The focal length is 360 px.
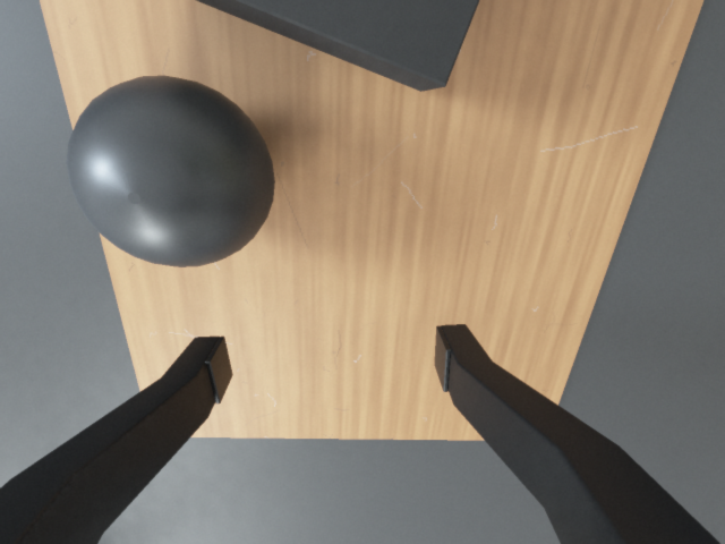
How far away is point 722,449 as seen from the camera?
0.849ft

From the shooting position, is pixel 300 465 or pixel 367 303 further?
pixel 300 465

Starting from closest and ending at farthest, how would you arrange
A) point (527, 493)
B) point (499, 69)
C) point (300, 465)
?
point (499, 69)
point (300, 465)
point (527, 493)

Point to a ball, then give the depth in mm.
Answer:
(170, 171), 105 mm

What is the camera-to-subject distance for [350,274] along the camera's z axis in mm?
191

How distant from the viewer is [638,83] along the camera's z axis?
15.8 centimetres

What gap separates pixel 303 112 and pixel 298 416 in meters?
0.177

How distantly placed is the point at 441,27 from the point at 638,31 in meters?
0.102

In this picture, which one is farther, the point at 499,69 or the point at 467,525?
the point at 467,525

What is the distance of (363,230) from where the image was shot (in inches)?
7.14

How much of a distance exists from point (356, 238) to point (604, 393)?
19.1 centimetres

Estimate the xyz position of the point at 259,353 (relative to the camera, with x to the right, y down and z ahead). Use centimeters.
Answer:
(-5.9, 4.7, 21.0)

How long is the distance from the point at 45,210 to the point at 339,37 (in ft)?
0.534

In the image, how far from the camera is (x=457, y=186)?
174mm

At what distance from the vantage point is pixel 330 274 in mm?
191

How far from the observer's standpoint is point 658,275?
0.654 feet

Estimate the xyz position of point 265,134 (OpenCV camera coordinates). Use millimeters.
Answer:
(-43, -61, 161)

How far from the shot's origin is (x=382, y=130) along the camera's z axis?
0.533 feet
